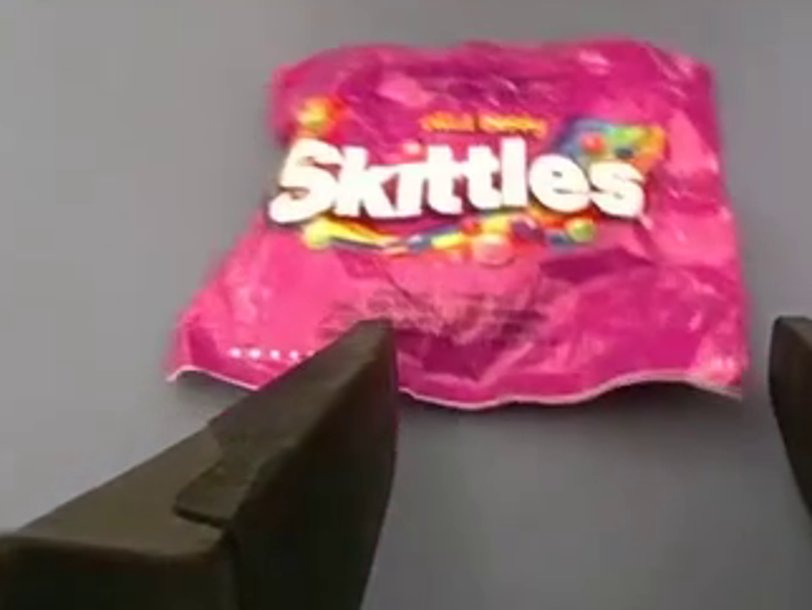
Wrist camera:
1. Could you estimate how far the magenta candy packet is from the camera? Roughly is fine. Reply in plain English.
The range from the camera to the magenta candy packet is 0.12 meters.
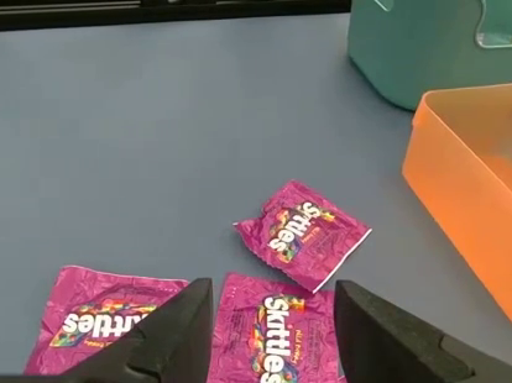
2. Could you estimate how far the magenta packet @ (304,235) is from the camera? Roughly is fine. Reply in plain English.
The range from the camera to the magenta packet @ (304,235) is 0.28 meters.
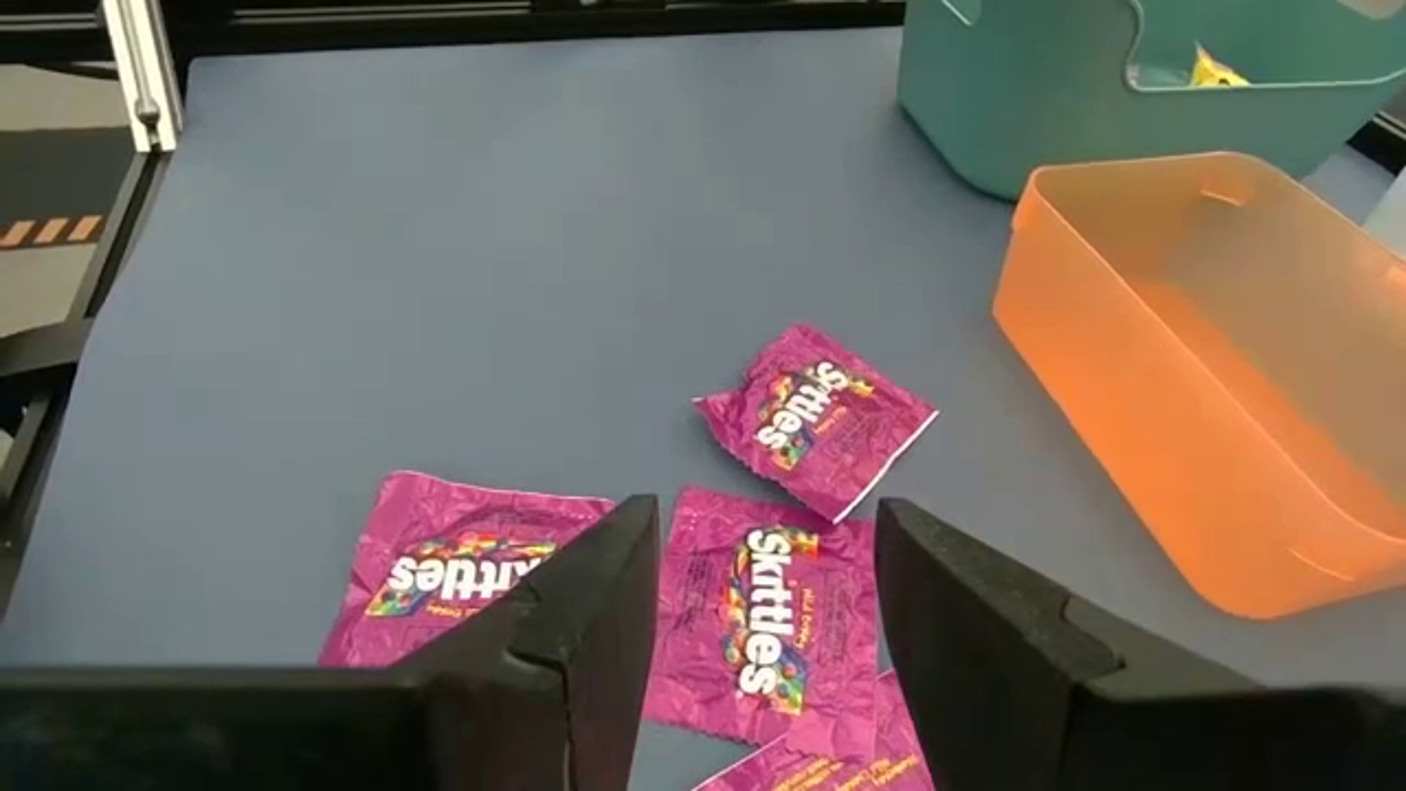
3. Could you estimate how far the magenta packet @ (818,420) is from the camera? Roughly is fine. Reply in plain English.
The range from the camera to the magenta packet @ (818,420) is 0.28 meters.
